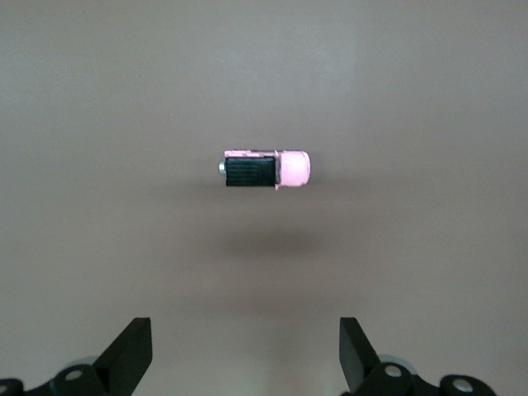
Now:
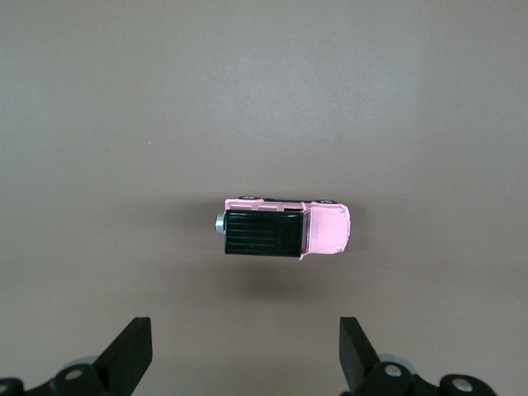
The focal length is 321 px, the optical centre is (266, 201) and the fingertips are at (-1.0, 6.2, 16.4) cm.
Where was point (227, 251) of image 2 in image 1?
[227, 184]
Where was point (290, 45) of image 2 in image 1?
[264, 41]
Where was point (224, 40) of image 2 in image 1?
[219, 40]
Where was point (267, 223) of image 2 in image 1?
[252, 165]
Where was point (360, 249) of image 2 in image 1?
[319, 184]
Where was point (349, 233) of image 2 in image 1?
[309, 171]
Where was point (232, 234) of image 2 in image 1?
[230, 173]
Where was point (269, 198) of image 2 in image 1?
[254, 149]
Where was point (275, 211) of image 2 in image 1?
[257, 157]
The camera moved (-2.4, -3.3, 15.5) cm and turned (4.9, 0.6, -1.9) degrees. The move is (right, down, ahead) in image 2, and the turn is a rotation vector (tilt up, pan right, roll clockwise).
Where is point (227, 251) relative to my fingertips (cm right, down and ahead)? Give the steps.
In image 1: (227, 184)
Lens distortion: small
With the camera's turn undone = (227, 184) rotated by (-4.9, -0.6, 1.9) degrees = (224, 210)
Parallax in y = 210 - 251 = -41 px
Pixels from centre = 210 - 201 = 9 px
Depth = (focal length * move down - pixels from centre * move ahead) / parallax = (321 * (-3.3) - 9 * 15.5) / (-41) = (-1059.3 - 139.5) / (-41) = -1198.8 / (-41) = 29.2 cm
Right of the camera = (x - centre x) * depth / focal length = (227 - 266) * 29.2 / 321 = -3.5 cm
Down from the camera = (y - centre y) * depth / focal length = (251 - 201) * 29.2 / 321 = 4.5 cm
Offset = (right, down, depth) - fingertips = (-3.5, 4.5, 29.2) - (-1.0, 6.2, 16.4) = (-2.5, -1.7, 12.8) cm
Between the fingers? no
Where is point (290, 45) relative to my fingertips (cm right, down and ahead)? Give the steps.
In image 1: (264, 41)
Lens distortion: small
With the camera's turn undone = (264, 41) rotated by (-4.9, -0.6, 1.9) degrees = (265, 74)
Parallax in y = 74 - 45 = 29 px
Pixels from centre = 74 - 201 = -127 px
Depth = (focal length * move down - pixels from centre * move ahead) / parallax = (321 * (-3.3) - (-127) * 15.5) / 29 = (-1059.3 - (-1968.5)) / 29 = 909.2 / 29 = 31.4 cm
Right of the camera = (x - centre x) * depth / focal length = (290 - 266) * 31.4 / 321 = 2.3 cm
Down from the camera = (y - centre y) * depth / focal length = (45 - 201) * 31.4 / 321 = -15.3 cm
Offset = (right, down, depth) - fingertips = (2.3, -15.3, 31.4) - (-1.0, 6.2, 16.4) = (3.3, -21.5, 15.0) cm
Between the fingers? no
